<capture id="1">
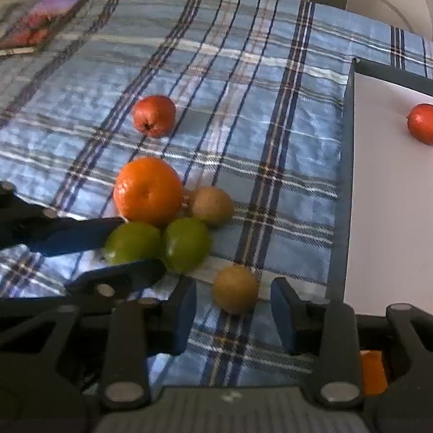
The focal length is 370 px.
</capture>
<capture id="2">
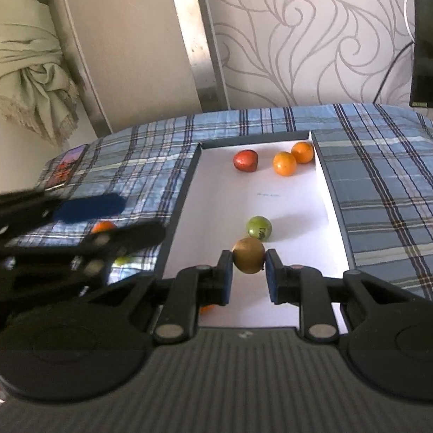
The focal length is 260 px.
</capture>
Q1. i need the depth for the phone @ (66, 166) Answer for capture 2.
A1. 50.6 centimetres

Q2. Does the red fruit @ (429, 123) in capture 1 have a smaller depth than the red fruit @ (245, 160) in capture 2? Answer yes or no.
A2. yes

